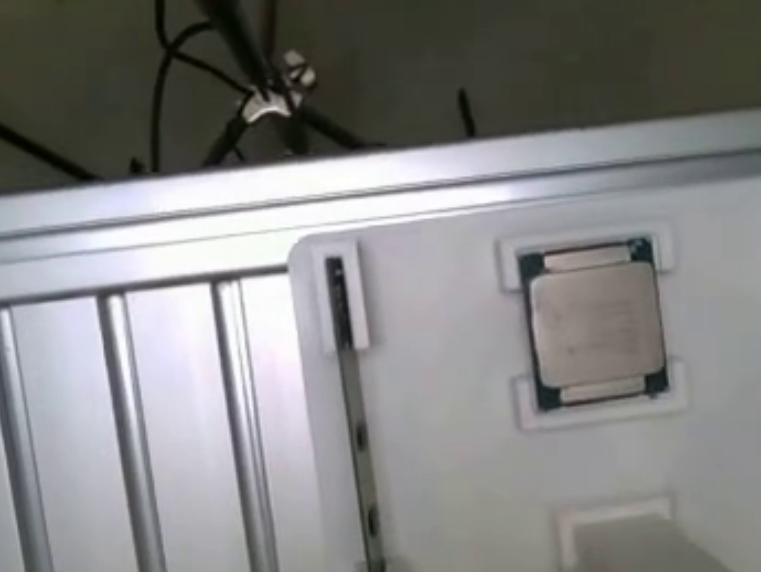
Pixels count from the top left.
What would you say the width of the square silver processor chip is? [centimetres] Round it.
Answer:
4 cm.
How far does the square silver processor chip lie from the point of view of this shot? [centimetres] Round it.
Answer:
29 cm.
